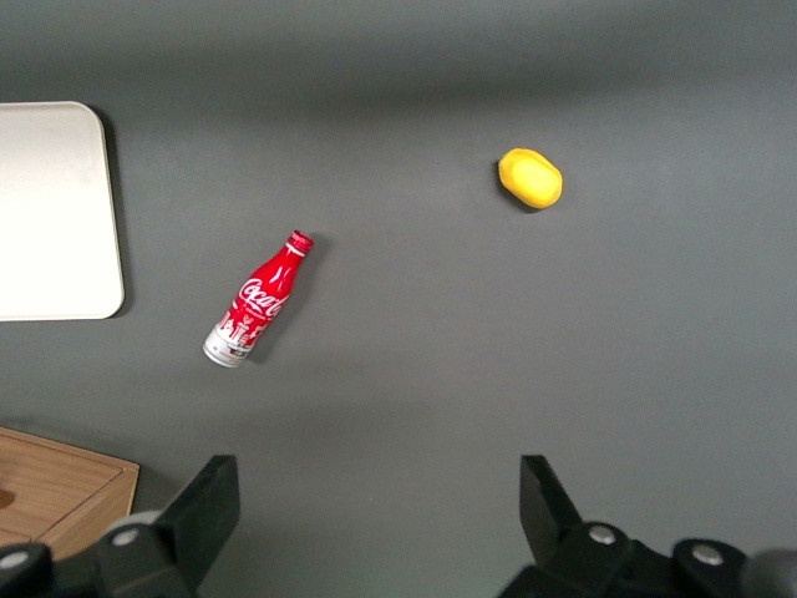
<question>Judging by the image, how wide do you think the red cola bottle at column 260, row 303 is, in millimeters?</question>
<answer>Close to 54 mm.</answer>
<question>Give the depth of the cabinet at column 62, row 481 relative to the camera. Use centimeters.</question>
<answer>I'd say 59.2 cm.</answer>
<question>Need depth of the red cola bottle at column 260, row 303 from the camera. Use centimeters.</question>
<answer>I'd say 58.1 cm.</answer>
